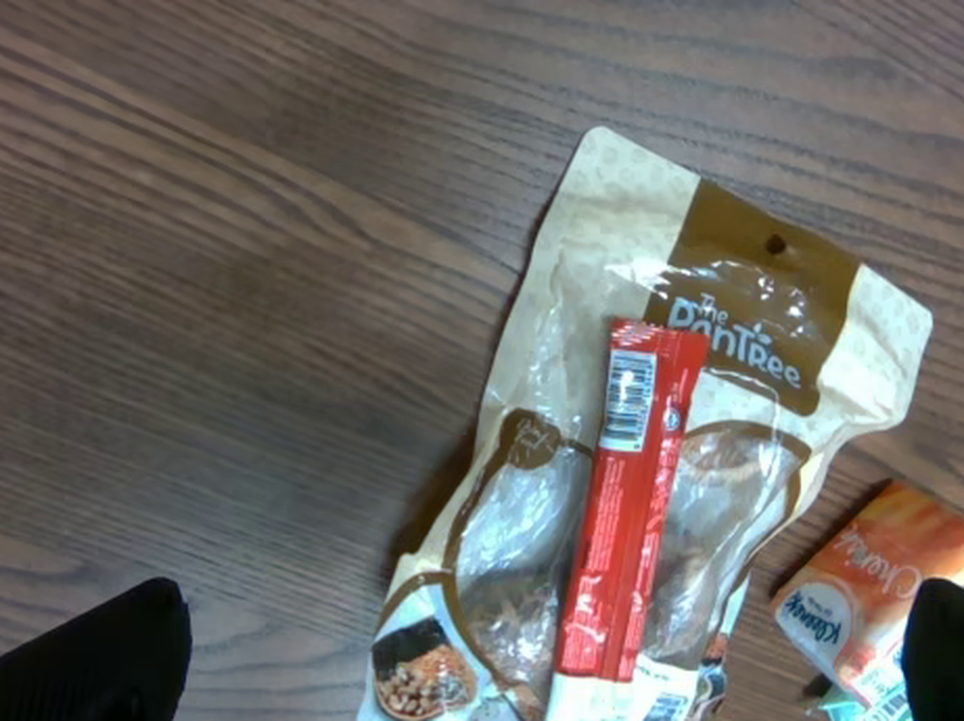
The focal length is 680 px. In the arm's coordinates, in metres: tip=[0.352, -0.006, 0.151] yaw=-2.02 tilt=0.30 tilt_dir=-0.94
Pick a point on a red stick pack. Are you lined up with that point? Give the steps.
Red stick pack: at (655, 362)
Going straight down, the gripper lands at: (470, 386)
Gap right in the image: about 0.058 m
Gap up in the image: about 0.013 m
Image right, in the arm's axes = (cos(yaw), sin(yaw)) = (cos(-2.02), sin(-2.02)) = (-0.434, -0.901)
Image up, in the arm's axes = (-sin(yaw), cos(yaw)) = (0.901, -0.434)
Move = gap right * image right + gap up * image up = 0.058 * (-0.434, -0.901) + 0.013 * (0.901, -0.434) = (-0.013, -0.058) m
Goal = tip + move = (0.352, -0.006) + (-0.013, -0.058) = (0.339, -0.064) m
Distance to move = sqrt((-0.013)^2 + (-0.058)^2) = 0.059 m
Lined up (within 0.02 m)? 0.059 >= 0.02, so no
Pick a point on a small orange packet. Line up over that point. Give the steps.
Small orange packet: at (906, 542)
Going straight down, the gripper lands at: (470, 386)
Gap right in the image: about 0.158 m
Gap up in the image: about -0.055 m
Image right, in the arm's axes = (cos(yaw), sin(yaw)) = (cos(-2.02), sin(-2.02)) = (-0.434, -0.901)
Image up, in the arm's axes = (-sin(yaw), cos(yaw)) = (0.901, -0.434)
Move = gap right * image right + gap up * image up = 0.158 * (-0.434, -0.901) + (-0.055) * (0.901, -0.434) = (-0.118, -0.118) m
Goal = tip + move = (0.352, -0.006) + (-0.118, -0.118) = (0.234, -0.124) m
Distance to move = sqrt((-0.118)^2 + (-0.118)^2) = 0.167 m
Lined up already (within 0.02 m)? 0.167 >= 0.02, so no
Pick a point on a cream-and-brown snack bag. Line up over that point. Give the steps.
Cream-and-brown snack bag: at (661, 251)
Going straight down, the gripper lands at: (470, 386)
Gap right in the image: about 0.064 m
Gap up in the image: about 0.050 m
Image right, in the arm's axes = (cos(yaw), sin(yaw)) = (cos(-2.02), sin(-2.02)) = (-0.434, -0.901)
Image up, in the arm's axes = (-sin(yaw), cos(yaw)) = (0.901, -0.434)
Move = gap right * image right + gap up * image up = 0.064 * (-0.434, -0.901) + 0.050 * (0.901, -0.434) = (0.017, -0.079) m
Goal = tip + move = (0.352, -0.006) + (0.017, -0.079) = (0.369, -0.085) m
Distance to move = sqrt(0.017^2 + (-0.079)^2) = 0.081 m
Lined up already (within 0.02 m)? 0.081 >= 0.02, so no
